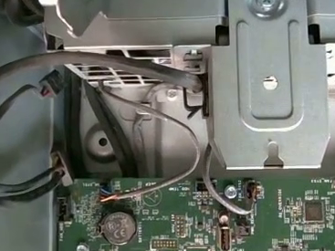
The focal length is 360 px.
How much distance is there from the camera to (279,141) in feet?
0.49

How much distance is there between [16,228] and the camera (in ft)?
0.59

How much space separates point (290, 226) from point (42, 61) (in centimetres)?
17.7

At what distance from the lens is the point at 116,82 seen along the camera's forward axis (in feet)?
0.77

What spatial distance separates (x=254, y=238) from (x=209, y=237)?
2.8 centimetres

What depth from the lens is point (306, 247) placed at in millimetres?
223

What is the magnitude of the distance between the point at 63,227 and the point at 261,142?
0.15 meters

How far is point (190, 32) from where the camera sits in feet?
0.51

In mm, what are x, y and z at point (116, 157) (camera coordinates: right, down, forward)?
(-34, 21, 242)

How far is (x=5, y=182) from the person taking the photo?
0.16 meters

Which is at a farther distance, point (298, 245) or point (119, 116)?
point (119, 116)

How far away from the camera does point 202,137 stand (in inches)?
9.64

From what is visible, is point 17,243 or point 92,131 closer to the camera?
point 17,243

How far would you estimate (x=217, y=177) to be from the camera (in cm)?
23.1

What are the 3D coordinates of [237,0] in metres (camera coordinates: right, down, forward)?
(0.030, -0.053, 0.154)

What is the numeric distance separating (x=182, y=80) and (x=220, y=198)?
0.284 ft
